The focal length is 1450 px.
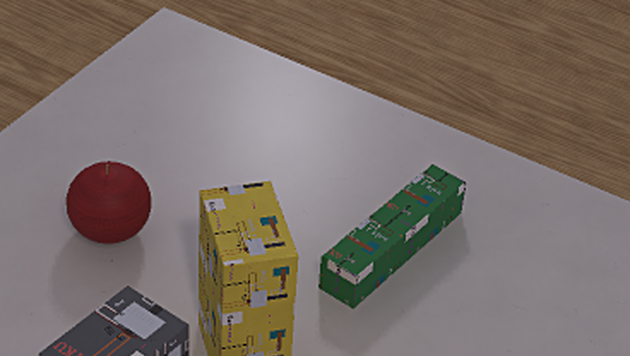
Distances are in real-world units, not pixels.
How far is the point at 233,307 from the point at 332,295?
0.189 metres

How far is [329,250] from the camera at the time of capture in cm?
133.6

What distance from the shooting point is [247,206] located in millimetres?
1200

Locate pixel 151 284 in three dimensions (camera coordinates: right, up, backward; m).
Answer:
(-0.151, -0.099, -1.350)

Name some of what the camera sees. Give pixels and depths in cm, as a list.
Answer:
- box (391, 237): 135.5 cm

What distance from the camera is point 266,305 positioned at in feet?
3.898

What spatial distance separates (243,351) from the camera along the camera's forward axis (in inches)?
47.96

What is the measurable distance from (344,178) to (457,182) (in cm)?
12.5

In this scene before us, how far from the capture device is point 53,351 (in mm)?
1074

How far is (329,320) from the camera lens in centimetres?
132.8

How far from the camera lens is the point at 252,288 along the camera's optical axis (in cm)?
117.1

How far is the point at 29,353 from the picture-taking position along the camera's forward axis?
1280 mm

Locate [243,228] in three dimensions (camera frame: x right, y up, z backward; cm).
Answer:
(-5.7, -4.1, -118.0)
